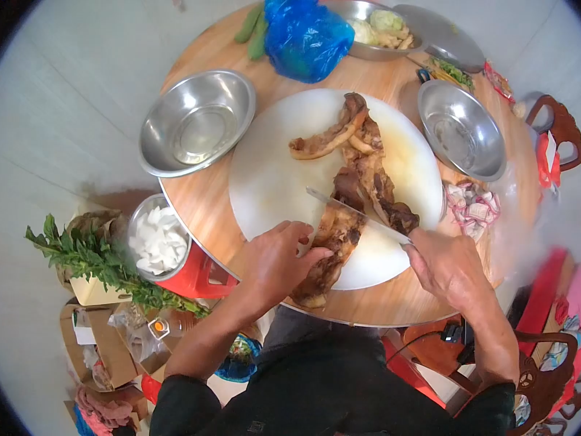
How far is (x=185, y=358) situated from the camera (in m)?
0.261

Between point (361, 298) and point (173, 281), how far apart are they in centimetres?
57.7

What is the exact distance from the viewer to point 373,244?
1.211ft

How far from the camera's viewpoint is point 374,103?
44.8cm

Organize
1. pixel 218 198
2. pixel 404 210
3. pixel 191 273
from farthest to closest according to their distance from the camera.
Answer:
pixel 191 273
pixel 218 198
pixel 404 210

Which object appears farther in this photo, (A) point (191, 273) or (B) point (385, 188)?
(A) point (191, 273)

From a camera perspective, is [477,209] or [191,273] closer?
[477,209]

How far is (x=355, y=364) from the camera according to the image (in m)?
0.437

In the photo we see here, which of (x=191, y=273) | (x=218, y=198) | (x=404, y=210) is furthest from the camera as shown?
(x=191, y=273)

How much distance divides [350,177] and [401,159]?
14.2 cm

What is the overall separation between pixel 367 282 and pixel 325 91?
0.421m

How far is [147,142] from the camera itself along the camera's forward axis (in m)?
0.392

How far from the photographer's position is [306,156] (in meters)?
0.388

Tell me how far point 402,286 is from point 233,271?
32.3 cm

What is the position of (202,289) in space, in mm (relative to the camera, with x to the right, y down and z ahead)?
(-302, 241, 689)

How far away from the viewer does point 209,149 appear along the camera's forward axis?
18.36 inches

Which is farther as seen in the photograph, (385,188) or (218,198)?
(218,198)

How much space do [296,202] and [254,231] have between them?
0.090 m

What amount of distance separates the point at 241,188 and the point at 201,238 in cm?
12.6

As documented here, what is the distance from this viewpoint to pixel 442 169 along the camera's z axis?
415 millimetres

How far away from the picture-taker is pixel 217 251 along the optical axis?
41.3cm

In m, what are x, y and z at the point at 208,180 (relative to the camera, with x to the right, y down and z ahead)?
(-0.173, -0.079, 0.444)

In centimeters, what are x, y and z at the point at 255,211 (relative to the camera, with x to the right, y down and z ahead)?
(-6.2, -1.3, 39.6)
